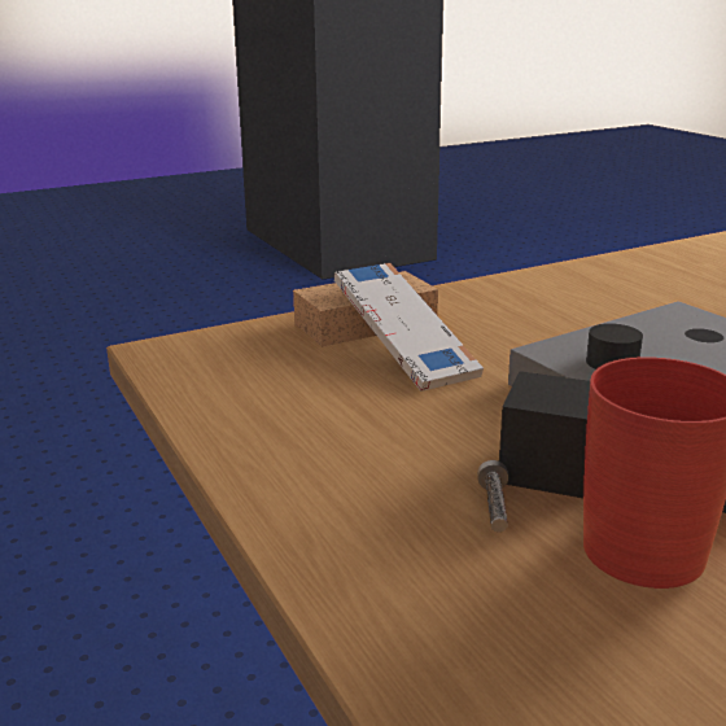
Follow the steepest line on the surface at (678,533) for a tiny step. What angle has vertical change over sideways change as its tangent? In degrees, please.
86 degrees
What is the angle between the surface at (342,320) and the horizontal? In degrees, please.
90 degrees
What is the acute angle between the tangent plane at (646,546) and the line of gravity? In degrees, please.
4 degrees
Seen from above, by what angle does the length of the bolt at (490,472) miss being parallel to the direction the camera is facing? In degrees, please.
4 degrees
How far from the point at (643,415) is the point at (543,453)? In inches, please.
5 inches
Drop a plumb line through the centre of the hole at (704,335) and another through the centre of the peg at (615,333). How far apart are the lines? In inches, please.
4 inches
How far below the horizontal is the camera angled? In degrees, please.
24 degrees
